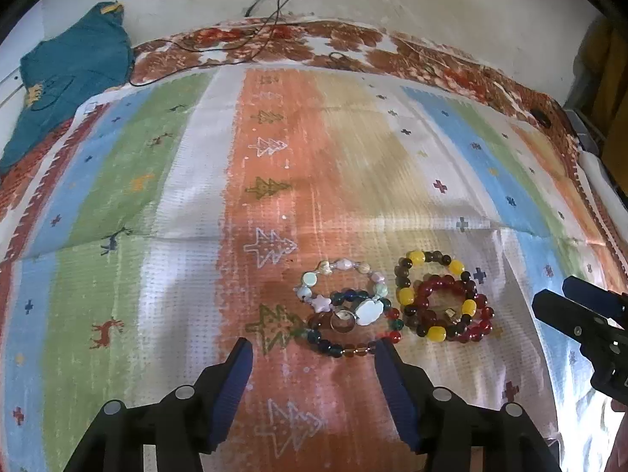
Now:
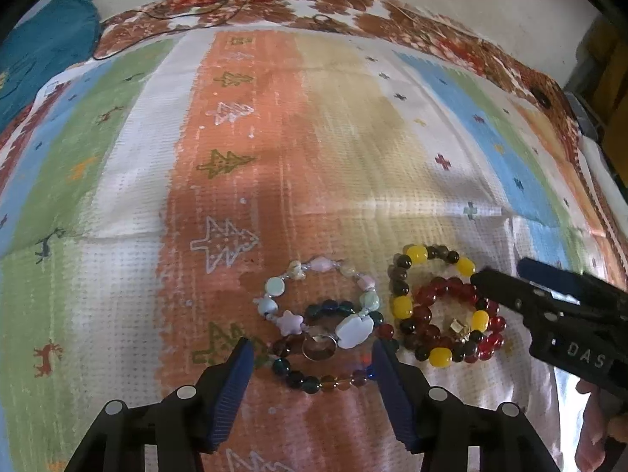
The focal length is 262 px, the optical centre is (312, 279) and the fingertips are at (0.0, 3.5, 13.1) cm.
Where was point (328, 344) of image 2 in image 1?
[349, 322]
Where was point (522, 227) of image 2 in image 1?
[510, 236]
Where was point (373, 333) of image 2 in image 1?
[383, 314]
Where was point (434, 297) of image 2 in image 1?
[430, 289]
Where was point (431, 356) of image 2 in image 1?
[429, 332]
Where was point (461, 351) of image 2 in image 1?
[453, 330]
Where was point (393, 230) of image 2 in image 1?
[398, 240]
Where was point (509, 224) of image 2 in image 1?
[497, 235]
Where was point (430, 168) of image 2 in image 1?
[429, 192]
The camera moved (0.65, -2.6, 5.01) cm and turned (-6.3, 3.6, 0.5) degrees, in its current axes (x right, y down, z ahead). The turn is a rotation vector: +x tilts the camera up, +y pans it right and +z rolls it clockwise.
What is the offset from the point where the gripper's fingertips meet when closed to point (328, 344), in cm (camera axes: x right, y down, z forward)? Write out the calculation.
Match in image 1: (349, 322)
Lens distortion: small
With the camera's turn undone = (349, 322) rotated by (6.3, -3.6, -0.5) degrees = (332, 292)
Shift in y = 292 - 344 = -52 px
Pixels from centre = 292 - 279 = 13 px
Depth = (focal length * move down - pixels from centre * move ahead) / shift = (262 * (-2.6) - 13 * 5.01) / (-52) = (-681.2 - 65.13) / (-52) = -746.33 / (-52) = 14.4 cm
Right of the camera: about 0.9 cm
Down from the camera: about 3.7 cm
Offset = (right, down, depth) - fingertips = (0.9, 3.7, 14.4) - (0.0, 3.5, 13.1) = (0.9, 0.2, 1.3) cm
If I closed now, would that point be between the fingertips? maybe
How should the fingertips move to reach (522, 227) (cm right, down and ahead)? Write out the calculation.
Match in image 1: (510, 236)
Lens distortion: too large to triangulate
Depth: about 19.5 cm
Right of the camera: about 21.0 cm
Down from the camera: about -5.2 cm
Offset = (right, down, depth) - fingertips = (21.0, -5.2, 19.5) - (0.0, 3.5, 13.1) = (21.0, -8.7, 6.4) cm
If I closed now, would that point be between the fingertips? no
